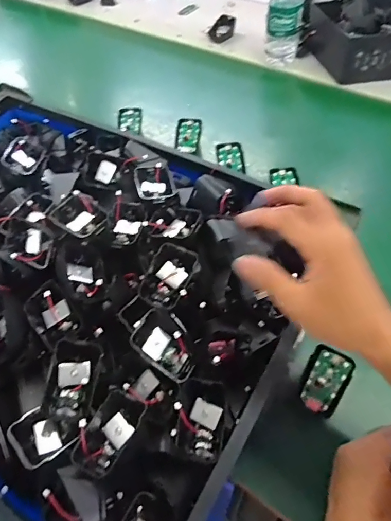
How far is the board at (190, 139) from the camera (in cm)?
70.8
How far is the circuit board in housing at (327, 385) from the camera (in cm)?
42.8
